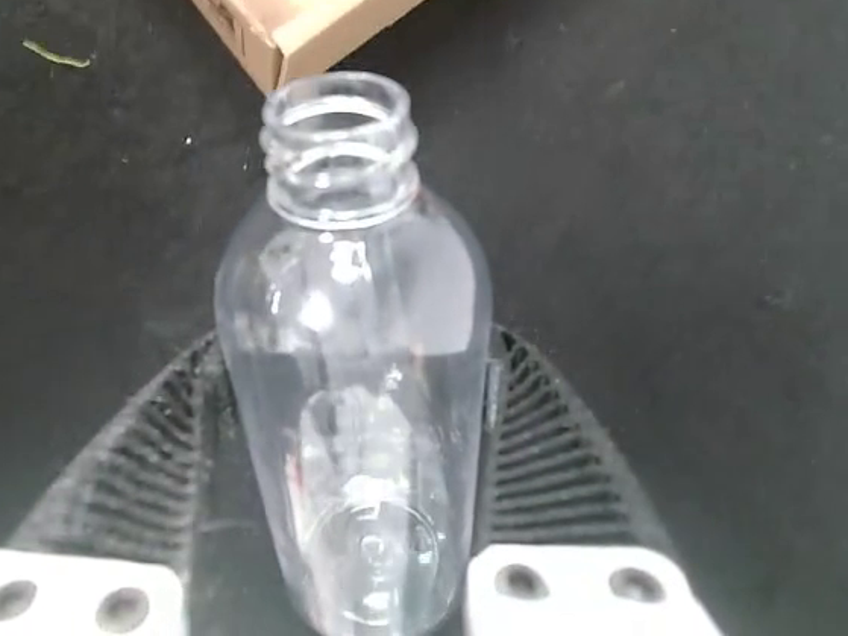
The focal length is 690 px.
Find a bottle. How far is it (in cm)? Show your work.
Pixel: (354, 283)
Endpoints: (225, 354), (486, 354)
Size in the image = 486 - 225 = 261 px
Physical size ≈ 4.3 cm
Distance = focal length × physical size / size in the image = 690 × 4.3 / 261 = 11.4 cm
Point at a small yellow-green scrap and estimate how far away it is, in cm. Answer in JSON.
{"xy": [31, 44], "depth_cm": 22.8}
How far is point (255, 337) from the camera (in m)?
0.11
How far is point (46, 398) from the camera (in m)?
0.22
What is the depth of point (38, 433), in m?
0.22
